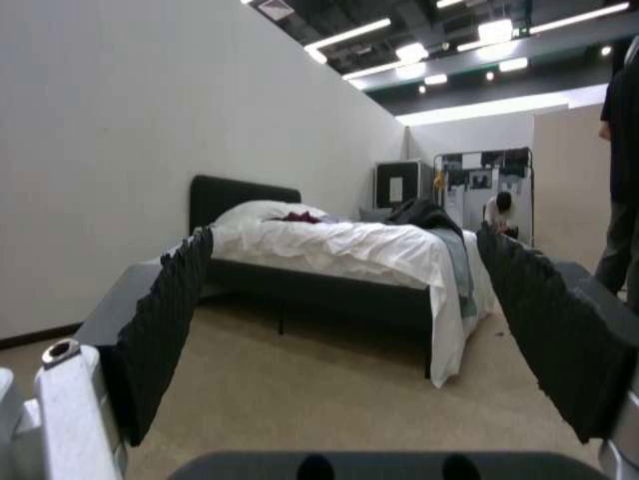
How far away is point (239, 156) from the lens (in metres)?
3.193

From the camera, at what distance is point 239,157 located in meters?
3.193

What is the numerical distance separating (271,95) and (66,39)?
1860mm

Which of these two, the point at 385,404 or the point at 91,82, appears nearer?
the point at 385,404

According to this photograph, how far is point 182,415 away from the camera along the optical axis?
1293mm

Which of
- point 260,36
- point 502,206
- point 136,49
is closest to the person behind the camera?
point 136,49

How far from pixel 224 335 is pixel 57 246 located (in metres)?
1.104

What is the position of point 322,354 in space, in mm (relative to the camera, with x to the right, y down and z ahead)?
(16, 500, 1907)

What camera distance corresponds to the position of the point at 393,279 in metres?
1.738

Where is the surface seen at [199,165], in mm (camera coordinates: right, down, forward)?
(-1046, -487, 2825)

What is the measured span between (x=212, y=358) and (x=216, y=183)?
145.0 cm

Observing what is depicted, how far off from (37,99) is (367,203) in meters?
4.315

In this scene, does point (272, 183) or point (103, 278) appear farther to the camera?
point (272, 183)

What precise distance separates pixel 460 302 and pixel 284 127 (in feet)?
8.529

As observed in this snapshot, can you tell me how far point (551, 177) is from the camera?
15.025 feet

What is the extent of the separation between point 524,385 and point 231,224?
82.62 inches

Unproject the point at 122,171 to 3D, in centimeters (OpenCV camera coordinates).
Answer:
(-141.1, -36.9, 232.1)

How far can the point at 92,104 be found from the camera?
7.097 ft

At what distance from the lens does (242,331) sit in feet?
7.350

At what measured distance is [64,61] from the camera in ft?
6.645

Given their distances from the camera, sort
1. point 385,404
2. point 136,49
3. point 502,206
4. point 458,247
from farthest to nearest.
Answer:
point 502,206, point 136,49, point 458,247, point 385,404

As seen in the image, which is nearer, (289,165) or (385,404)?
(385,404)

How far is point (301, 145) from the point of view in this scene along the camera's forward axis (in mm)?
3993
